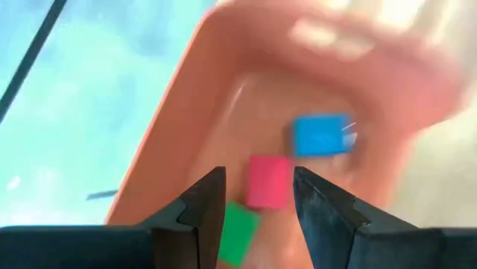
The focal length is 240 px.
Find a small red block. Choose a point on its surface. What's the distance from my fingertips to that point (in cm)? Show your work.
Where the fingertips would meet: pixel (262, 179), depth ≈ 11.0 cm
Small red block: pixel (270, 171), depth ≈ 16.6 cm
Forward = object depth − fingertip depth = 16.6 − 11.0 = 5.6 cm
Right of the fingertips ≈ 1.1 cm
Down from the fingertips ≈ 0.5 cm
Straight-line distance = √(forward² + right² + down²) = √(5.6² + 1.1² + 0.5²) = 5.7 cm
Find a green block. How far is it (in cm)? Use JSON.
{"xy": [242, 220], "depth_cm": 16.7}
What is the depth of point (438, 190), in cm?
17.1
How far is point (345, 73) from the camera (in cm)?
16.4
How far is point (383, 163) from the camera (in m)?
0.178
